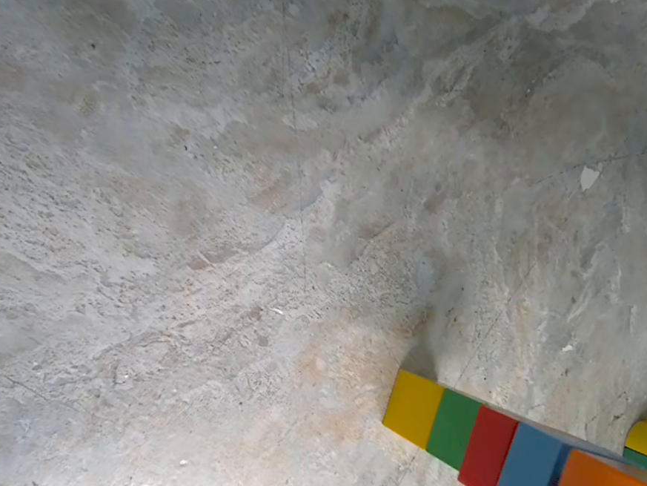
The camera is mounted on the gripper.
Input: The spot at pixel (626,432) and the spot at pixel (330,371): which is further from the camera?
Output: the spot at pixel (626,432)
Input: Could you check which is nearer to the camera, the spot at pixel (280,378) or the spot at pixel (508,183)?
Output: the spot at pixel (280,378)
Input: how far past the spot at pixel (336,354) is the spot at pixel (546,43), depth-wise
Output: approx. 6.1cm
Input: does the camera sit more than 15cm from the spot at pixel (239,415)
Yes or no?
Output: yes
